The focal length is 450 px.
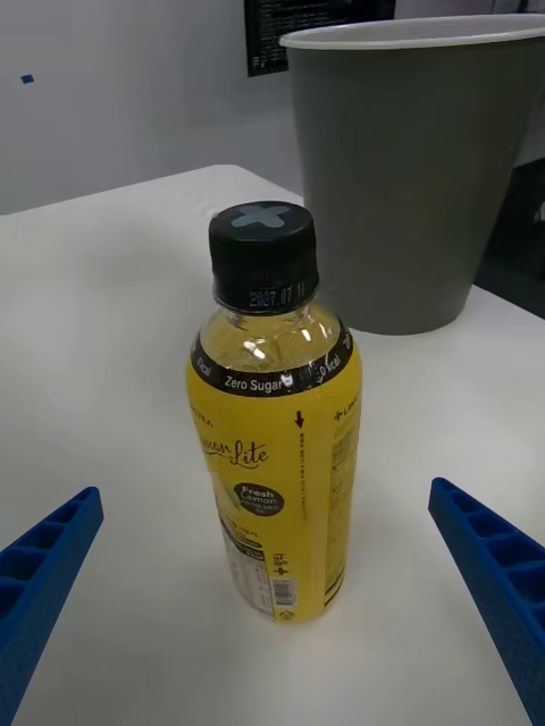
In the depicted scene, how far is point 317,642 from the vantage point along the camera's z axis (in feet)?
0.741

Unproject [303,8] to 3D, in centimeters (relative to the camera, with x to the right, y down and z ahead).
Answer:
(10.7, -106.0, 130.3)

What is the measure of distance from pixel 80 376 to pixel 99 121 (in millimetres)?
1372

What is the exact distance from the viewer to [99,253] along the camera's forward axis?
1.969 feet

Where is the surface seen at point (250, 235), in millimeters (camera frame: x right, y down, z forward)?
(-5, -34, 116)

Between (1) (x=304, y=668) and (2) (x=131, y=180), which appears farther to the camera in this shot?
(2) (x=131, y=180)

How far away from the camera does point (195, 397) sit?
14.4cm

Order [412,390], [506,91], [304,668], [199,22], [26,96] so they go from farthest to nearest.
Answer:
[199,22], [26,96], [412,390], [506,91], [304,668]

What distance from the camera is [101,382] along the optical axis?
39.3 centimetres

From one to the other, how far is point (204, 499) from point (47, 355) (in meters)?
0.237

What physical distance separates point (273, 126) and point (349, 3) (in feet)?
1.610

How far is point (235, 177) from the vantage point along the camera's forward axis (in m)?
0.809

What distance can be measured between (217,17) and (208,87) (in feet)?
0.673

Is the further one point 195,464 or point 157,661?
point 195,464

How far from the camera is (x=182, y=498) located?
29.7 cm

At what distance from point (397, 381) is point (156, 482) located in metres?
0.207

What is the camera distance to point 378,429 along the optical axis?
33.3cm

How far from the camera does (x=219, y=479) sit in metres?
0.165

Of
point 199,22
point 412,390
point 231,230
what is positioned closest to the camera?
point 231,230

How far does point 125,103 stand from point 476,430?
5.181ft

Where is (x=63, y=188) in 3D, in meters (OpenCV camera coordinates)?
(-0.690, -0.600, 1.492)

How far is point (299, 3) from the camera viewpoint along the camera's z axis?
4.230ft
